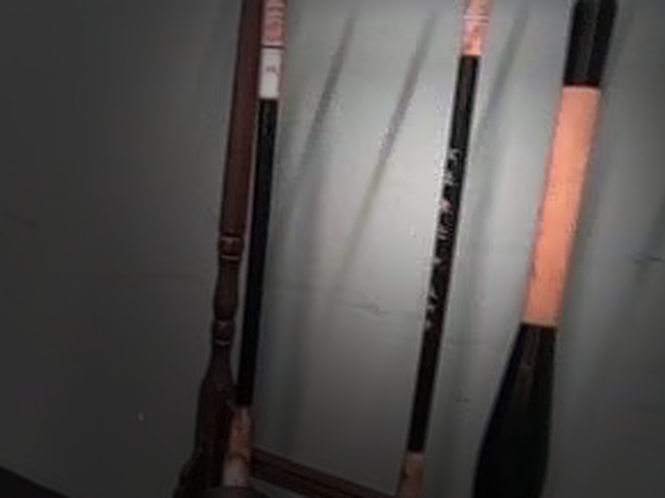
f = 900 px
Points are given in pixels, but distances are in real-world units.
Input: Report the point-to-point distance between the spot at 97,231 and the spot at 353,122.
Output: Around 19.3 cm.
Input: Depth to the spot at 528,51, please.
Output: Around 40.4 cm.
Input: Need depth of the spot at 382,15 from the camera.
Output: Around 43.8 cm.
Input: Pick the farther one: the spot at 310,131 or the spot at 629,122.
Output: The spot at 310,131.
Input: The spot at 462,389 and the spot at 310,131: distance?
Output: Around 14.8 cm.
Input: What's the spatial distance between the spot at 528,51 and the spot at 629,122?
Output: Around 5.2 cm.
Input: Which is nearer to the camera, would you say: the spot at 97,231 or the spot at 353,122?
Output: The spot at 353,122.
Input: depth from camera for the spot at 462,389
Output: Around 42.8 cm.
